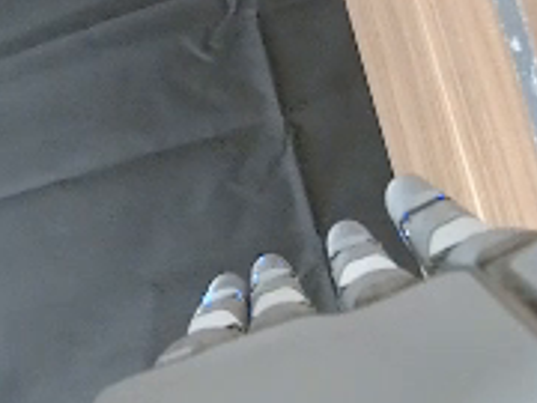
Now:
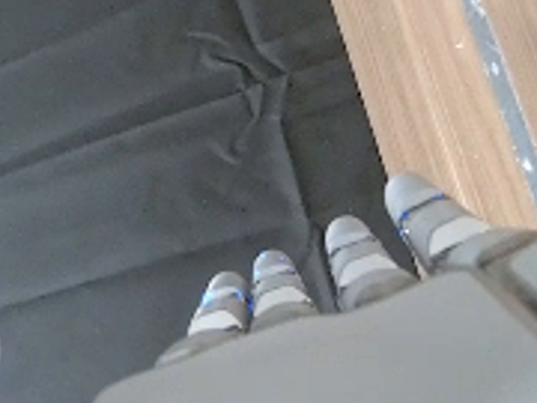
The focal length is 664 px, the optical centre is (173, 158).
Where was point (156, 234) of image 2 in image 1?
[127, 133]
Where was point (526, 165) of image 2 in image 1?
[514, 44]
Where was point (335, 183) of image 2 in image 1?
[312, 79]
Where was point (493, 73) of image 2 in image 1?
out of view
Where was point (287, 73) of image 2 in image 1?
out of view
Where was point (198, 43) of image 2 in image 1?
out of view
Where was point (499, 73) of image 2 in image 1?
out of view
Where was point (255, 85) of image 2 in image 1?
out of view
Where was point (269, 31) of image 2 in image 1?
out of view
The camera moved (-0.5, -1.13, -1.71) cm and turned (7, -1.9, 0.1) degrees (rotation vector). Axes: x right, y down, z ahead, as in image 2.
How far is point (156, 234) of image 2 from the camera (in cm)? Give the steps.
In image 1: (127, 133)
Lens distortion: small, but non-square pixels can throw off triangulation
Depth ≈ 52.8 cm
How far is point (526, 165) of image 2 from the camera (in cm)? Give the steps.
In image 1: (514, 44)
Lens distortion: small, but non-square pixels can throw off triangulation
Depth ≈ 26.0 cm
